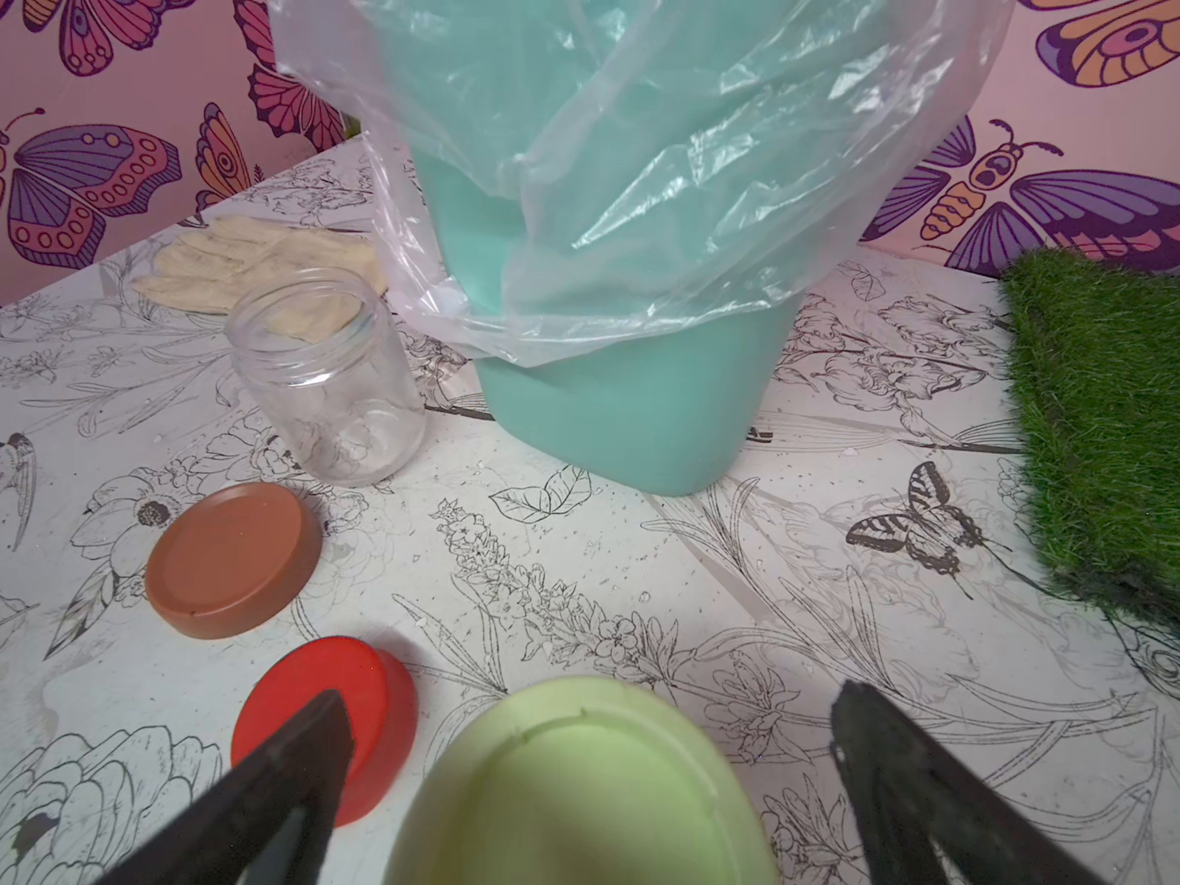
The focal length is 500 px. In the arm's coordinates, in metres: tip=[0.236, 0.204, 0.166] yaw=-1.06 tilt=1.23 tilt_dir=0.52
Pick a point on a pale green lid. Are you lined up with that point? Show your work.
Pale green lid: at (582, 788)
Spot straight below the gripper: (598, 757)
Gap right in the image ≈ -0.004 m
Gap up in the image ≈ -0.005 m
Image right, in the arm's axes = (cos(yaw), sin(yaw)) = (cos(-1.06), sin(-1.06)) = (0.489, -0.872)
Image up, in the arm's axes = (-sin(yaw), cos(yaw)) = (0.872, 0.489)
Move = gap right · image right + gap up · image up = -0.004 · (0.489, -0.872) + (-0.005) · (0.872, 0.489) = (-0.006, 0.001) m
Target = tip + move = (0.236, 0.204) + (-0.006, 0.001) = (0.230, 0.205) m
Length of the move = √((-0.006)² + 0.001²) = 0.006 m
Lined up (within 0.02 m)? 0.006 < 0.02, so yes
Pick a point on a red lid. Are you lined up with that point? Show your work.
Red lid: at (341, 665)
Spot straight below the gripper: (598, 757)
Gap right in the image ≈ -0.119 m
Gap up in the image ≈ 0.055 m
Image right, in the arm's axes = (cos(yaw), sin(yaw)) = (cos(-1.06), sin(-1.06)) = (0.489, -0.872)
Image up, in the arm's axes = (-sin(yaw), cos(yaw)) = (0.872, 0.489)
Move = gap right · image right + gap up · image up = -0.119 · (0.489, -0.872) + 0.055 · (0.872, 0.489) = (-0.010, 0.131) m
Target = tip + move = (0.236, 0.204) + (-0.010, 0.131) = (0.226, 0.335) m
Length of the move = √((-0.010)² + 0.131²) = 0.131 m
Lined up (within 0.02 m)? 0.131 ≥ 0.02, so no
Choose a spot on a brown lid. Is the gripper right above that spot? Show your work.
Brown lid: at (233, 557)
Spot straight below the gripper: (598, 757)
Gap right in the image ≈ -0.203 m
Gap up in the image ≈ 0.113 m
Image right, in the arm's axes = (cos(yaw), sin(yaw)) = (cos(-1.06), sin(-1.06)) = (0.489, -0.872)
Image up, in the arm's axes = (-sin(yaw), cos(yaw)) = (0.872, 0.489)
Move = gap right · image right + gap up · image up = -0.203 · (0.489, -0.872) + 0.113 · (0.872, 0.489) = (-0.001, 0.232) m
Target = tip + move = (0.236, 0.204) + (-0.001, 0.232) = (0.235, 0.436) m
Length of the move = √((-0.001)² + 0.232²) = 0.232 m
Lined up (within 0.02 m)? 0.232 ≥ 0.02, so no
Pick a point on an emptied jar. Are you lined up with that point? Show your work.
Emptied jar: at (317, 348)
Spot straight below the gripper: (598, 757)
Gap right in the image ≈ -0.141 m
Gap up in the image ≈ 0.171 m
Image right, in the arm's axes = (cos(yaw), sin(yaw)) = (cos(-1.06), sin(-1.06)) = (0.489, -0.872)
Image up, in the arm's axes = (-sin(yaw), cos(yaw)) = (0.872, 0.489)
Move = gap right · image right + gap up · image up = -0.141 · (0.489, -0.872) + 0.171 · (0.872, 0.489) = (0.080, 0.207) m
Target = tip + move = (0.236, 0.204) + (0.080, 0.207) = (0.316, 0.411) m
Length of the move = √(0.080² + 0.207²) = 0.222 m
Lined up (within 0.02 m)? 0.222 ≥ 0.02, so no
